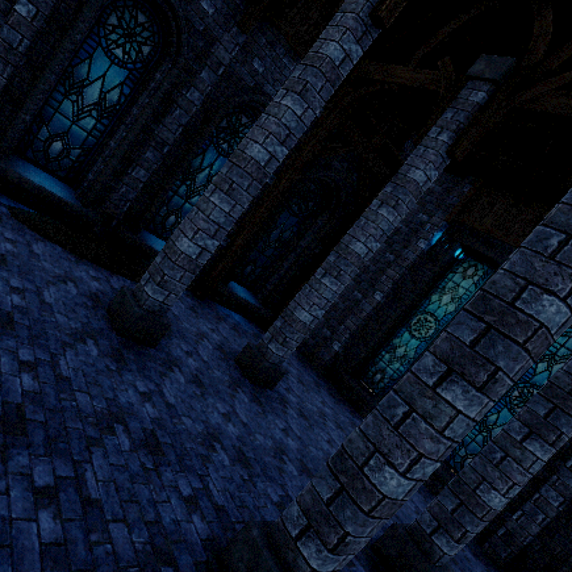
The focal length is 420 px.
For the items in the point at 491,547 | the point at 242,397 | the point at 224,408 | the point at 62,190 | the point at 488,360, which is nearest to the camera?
the point at 488,360

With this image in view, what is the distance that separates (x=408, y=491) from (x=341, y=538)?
24.4 inches

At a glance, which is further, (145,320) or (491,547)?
(491,547)

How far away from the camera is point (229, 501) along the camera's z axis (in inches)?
177

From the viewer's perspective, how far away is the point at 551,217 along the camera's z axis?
10.8 feet

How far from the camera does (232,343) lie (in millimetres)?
9450

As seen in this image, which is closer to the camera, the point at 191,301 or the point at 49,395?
the point at 49,395

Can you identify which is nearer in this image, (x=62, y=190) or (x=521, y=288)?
(x=521, y=288)

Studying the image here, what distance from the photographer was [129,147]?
8.24 metres

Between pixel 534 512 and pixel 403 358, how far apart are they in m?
4.39

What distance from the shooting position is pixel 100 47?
7.44 metres

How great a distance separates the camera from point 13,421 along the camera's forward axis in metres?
3.27

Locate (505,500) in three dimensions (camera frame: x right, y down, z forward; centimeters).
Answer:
(261, 260, 551)

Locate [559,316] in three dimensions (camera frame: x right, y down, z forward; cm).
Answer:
(183, 20, 312)

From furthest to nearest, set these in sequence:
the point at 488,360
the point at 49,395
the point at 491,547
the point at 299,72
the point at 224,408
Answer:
the point at 491,547, the point at 224,408, the point at 299,72, the point at 49,395, the point at 488,360

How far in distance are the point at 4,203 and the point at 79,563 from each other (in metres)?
6.65

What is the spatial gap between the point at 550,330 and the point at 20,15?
26.9 feet

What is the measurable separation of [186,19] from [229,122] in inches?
93.3

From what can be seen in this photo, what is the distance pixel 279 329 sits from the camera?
8.25 metres

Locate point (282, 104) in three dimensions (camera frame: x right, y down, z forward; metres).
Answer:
(-0.09, -2.48, 5.75)

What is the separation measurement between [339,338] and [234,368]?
555cm

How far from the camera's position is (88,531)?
296 cm

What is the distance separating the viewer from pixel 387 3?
5.47 metres
